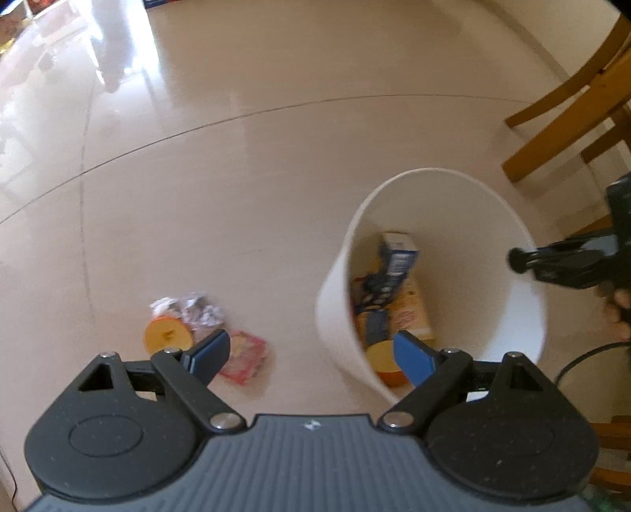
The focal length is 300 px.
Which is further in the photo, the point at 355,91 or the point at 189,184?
the point at 355,91

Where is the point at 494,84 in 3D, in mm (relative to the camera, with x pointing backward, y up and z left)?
(-781, 707, -706)

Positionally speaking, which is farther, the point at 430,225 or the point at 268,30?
the point at 268,30

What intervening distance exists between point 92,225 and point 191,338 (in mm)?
311

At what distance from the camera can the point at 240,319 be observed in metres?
0.427

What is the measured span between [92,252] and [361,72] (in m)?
0.772

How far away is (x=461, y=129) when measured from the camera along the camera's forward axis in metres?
0.649

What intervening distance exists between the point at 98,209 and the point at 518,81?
1.597 m

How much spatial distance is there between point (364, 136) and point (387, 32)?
0.598 meters

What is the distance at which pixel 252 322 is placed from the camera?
1.407 feet

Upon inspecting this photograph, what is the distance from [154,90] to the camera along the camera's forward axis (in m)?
0.545

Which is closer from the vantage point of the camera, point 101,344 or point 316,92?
point 101,344

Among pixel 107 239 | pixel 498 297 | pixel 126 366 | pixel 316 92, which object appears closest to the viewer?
pixel 126 366

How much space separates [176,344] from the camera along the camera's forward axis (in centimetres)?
38.4

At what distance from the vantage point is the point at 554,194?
671mm

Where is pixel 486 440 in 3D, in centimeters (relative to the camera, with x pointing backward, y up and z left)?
(-4.7, -3.8, -3.9)

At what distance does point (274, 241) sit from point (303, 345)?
17.3cm

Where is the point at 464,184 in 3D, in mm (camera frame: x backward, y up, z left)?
(-274, 90, -165)

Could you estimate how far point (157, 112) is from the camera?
0.528 metres

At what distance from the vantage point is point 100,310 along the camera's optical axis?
0.400 meters

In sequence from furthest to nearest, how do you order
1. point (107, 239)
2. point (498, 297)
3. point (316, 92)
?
point (316, 92), point (107, 239), point (498, 297)

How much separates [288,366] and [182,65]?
77.1 cm

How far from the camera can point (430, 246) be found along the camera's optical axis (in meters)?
0.399
